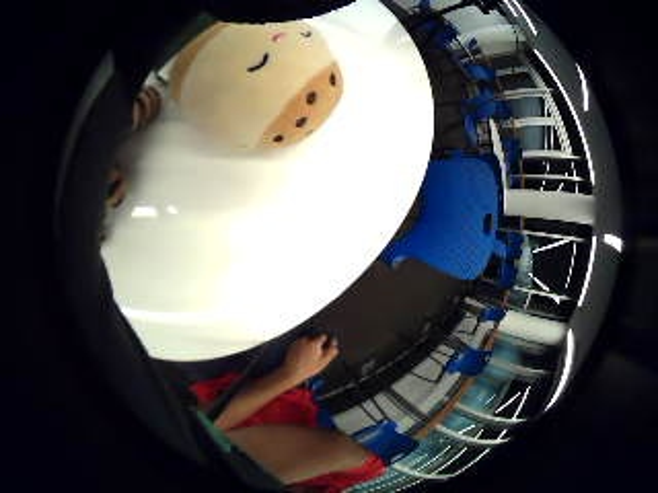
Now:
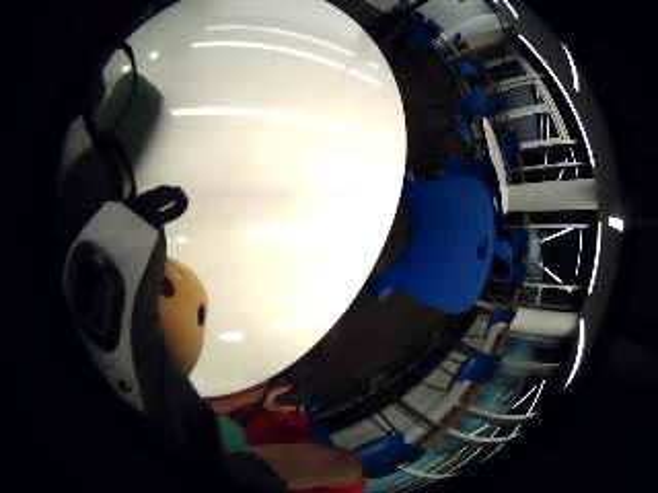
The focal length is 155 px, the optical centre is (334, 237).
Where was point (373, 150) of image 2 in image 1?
[412, 107]
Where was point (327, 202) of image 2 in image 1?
[382, 131]
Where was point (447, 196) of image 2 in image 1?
[460, 174]
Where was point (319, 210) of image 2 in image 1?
[375, 135]
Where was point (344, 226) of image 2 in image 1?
[393, 157]
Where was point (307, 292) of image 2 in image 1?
[361, 209]
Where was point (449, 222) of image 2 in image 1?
[461, 198]
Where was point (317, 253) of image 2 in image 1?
[372, 172]
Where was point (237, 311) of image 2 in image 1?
[285, 214]
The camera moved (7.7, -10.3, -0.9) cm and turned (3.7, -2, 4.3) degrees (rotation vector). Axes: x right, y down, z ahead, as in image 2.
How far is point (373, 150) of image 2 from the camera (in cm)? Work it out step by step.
Match in image 1: (412, 107)
Lens distortion: too large to triangulate
Depth ≈ 25.0 cm
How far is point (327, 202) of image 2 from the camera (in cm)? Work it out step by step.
Match in image 1: (382, 131)
Lens distortion: too large to triangulate
Depth ≈ 21.8 cm
